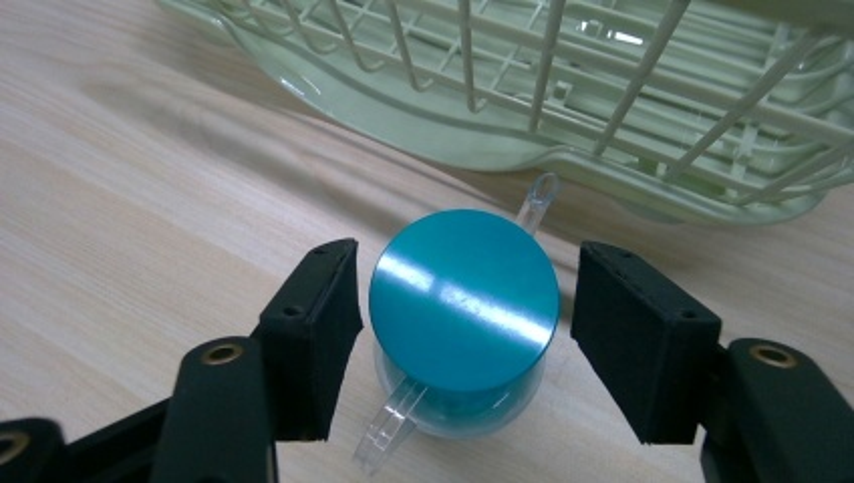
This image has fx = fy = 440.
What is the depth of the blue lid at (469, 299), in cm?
8.6
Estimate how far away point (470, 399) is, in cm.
9.0
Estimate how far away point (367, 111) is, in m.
0.256
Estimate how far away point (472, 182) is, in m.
0.240
